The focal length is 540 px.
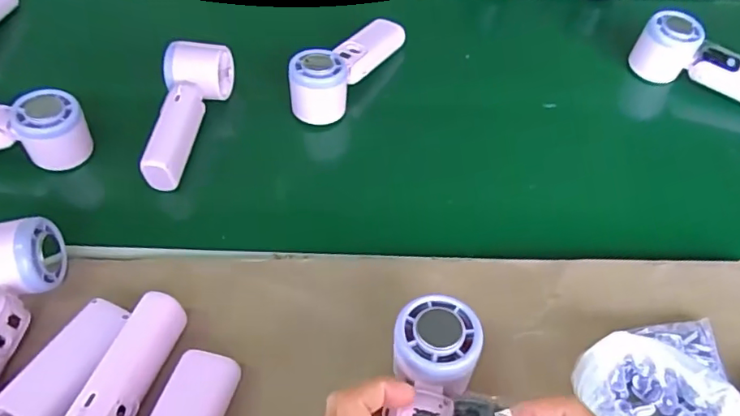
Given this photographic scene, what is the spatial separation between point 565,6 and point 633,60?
0.157 meters

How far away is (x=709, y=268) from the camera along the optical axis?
0.422m

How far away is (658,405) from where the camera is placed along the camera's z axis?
0.361 metres

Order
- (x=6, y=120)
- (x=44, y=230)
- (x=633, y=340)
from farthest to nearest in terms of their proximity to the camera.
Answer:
(x=6, y=120) > (x=44, y=230) > (x=633, y=340)

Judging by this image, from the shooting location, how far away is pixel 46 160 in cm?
49.3

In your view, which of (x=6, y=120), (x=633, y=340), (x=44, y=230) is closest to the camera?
(x=633, y=340)

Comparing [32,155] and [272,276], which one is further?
[32,155]

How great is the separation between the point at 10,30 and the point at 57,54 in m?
0.059

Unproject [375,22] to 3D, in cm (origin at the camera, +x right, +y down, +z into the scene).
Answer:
(0.6, -20.9, 60.4)

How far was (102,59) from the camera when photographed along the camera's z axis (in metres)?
0.752

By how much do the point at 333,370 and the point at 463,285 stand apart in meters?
0.122

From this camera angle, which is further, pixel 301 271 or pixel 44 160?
pixel 44 160

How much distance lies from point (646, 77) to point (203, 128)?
18.53 inches

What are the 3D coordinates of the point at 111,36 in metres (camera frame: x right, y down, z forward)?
(-0.363, -0.241, 0.757)

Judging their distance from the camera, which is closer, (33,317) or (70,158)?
(33,317)

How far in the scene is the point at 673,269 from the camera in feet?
1.380

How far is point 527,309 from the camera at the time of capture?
0.409 metres

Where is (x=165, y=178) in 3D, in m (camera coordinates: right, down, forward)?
(-0.181, -0.026, 0.478)

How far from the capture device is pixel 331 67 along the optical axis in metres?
0.513

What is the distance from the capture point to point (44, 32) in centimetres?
67.8

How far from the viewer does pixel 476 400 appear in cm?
30.4

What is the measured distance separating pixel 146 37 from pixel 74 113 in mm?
369

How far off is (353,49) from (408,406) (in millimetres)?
374
